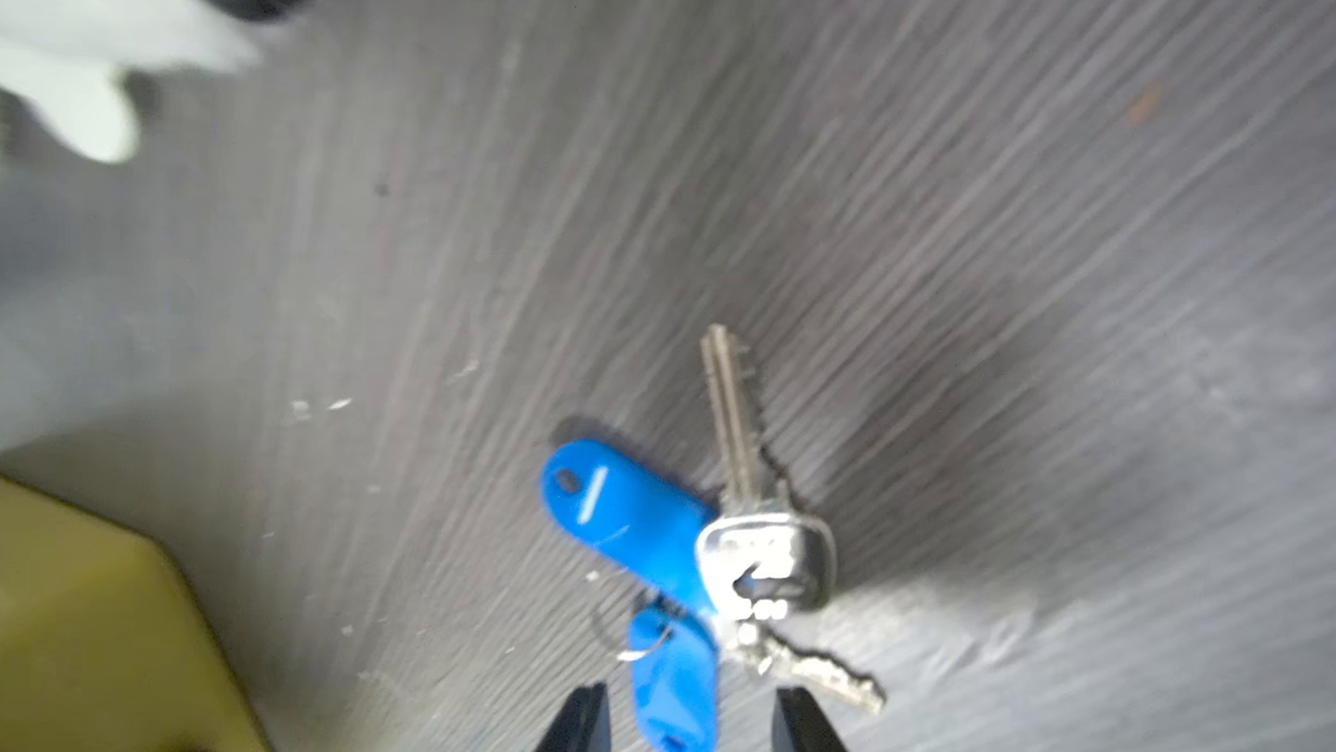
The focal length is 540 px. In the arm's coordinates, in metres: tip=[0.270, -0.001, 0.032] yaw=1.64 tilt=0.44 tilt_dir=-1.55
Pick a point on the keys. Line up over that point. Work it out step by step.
Keys: at (709, 569)
Spot straight below the gripper: (747, 625)
Error right in the picture ≈ -0.008 m
Error up in the picture ≈ 0.013 m
Picture right, in the arm's axes = (cos(yaw), sin(yaw)) = (cos(1.64), sin(1.64)) = (-0.069, 0.998)
Picture up, in the arm's axes = (-sin(yaw), cos(yaw)) = (-0.998, -0.069)
Move = error right × picture right + error up × picture up = -0.008 × (-0.069, 0.998) + 0.013 × (-0.998, -0.069) = (-0.012, -0.009) m
Goal = tip + move = (0.270, -0.001) + (-0.012, -0.009) = (0.258, -0.010) m
Distance to move = √((-0.012)² + (-0.009)²) = 0.015 m
Lined up to begin with (within 0.02 m)? 0.015 < 0.02, so yes
